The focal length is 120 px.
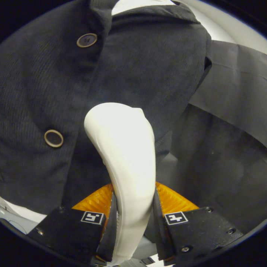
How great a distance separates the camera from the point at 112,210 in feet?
0.253

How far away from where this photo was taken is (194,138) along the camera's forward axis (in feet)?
1.817

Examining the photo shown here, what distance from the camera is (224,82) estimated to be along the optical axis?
432 mm

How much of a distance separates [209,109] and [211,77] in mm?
228

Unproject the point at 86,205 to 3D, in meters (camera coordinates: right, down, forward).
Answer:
(-0.043, 0.073, 0.081)

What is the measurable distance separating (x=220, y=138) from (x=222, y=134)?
0.081ft

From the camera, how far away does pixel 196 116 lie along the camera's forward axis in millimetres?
561

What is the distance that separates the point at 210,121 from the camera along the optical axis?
49.3 centimetres

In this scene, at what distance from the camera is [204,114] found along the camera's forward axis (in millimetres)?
524

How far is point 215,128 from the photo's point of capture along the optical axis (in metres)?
0.468

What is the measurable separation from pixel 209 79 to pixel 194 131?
361 millimetres

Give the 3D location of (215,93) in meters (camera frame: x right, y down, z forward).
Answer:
(0.421, -0.240, 0.477)

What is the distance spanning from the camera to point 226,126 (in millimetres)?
425

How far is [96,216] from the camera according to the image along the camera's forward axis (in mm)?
61

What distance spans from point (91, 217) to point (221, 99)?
26.04 inches

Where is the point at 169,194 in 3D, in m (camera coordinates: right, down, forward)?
(0.036, 0.073, 0.104)
